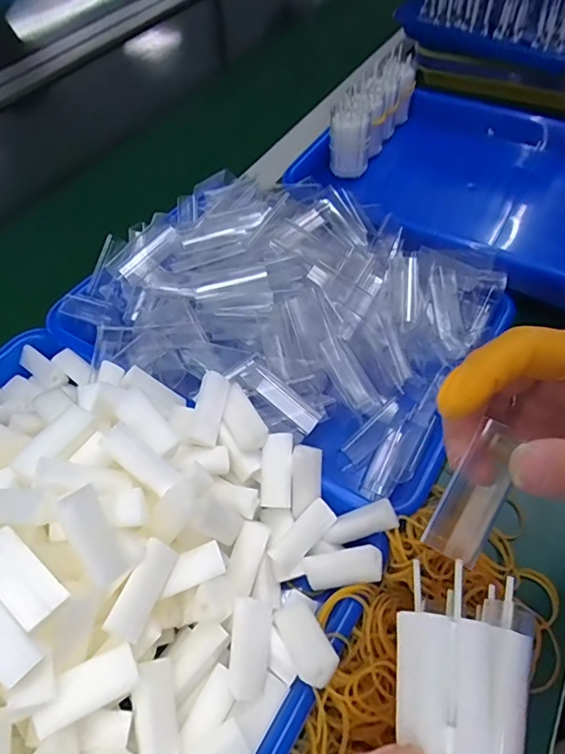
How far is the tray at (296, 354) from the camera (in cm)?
41.2
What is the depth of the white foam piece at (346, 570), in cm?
29.6
